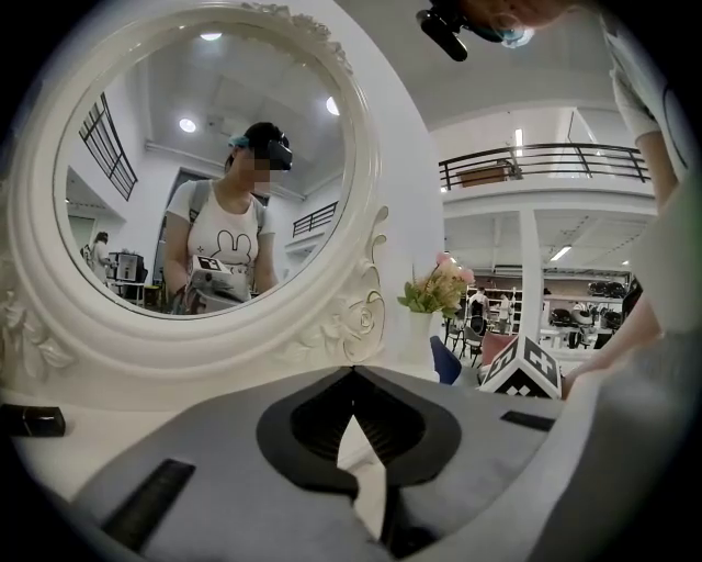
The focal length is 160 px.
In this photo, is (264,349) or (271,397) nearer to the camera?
(271,397)

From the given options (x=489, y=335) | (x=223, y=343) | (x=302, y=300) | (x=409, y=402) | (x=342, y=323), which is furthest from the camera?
(x=489, y=335)

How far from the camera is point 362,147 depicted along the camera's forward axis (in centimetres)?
29.2

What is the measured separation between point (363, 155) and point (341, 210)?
146mm

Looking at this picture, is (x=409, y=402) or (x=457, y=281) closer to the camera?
(x=409, y=402)

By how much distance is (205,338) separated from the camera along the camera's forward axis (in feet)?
0.381

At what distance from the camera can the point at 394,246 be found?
38.3cm

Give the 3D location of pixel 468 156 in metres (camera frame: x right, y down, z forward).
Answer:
(2.371, -2.528, 2.459)

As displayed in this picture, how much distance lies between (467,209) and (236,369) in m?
3.344

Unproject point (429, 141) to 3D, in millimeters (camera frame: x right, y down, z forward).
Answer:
(518, -937, 850)

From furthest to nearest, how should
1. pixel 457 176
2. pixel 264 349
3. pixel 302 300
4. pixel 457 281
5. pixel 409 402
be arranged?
pixel 457 176
pixel 457 281
pixel 302 300
pixel 264 349
pixel 409 402

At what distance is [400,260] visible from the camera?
1.344 feet

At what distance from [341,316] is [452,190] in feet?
10.956

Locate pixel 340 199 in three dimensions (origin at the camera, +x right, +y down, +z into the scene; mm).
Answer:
(-20, -147, 279)

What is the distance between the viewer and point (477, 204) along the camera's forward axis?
2244 mm

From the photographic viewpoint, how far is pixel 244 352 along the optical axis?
0.142 meters

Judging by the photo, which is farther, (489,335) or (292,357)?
(489,335)

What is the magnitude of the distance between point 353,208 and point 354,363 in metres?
0.273

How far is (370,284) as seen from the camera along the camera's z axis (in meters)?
0.306

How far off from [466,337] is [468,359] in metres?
0.506

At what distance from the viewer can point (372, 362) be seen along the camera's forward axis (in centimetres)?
31.6

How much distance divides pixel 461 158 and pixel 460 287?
3920 mm

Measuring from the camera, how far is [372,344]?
0.313 meters
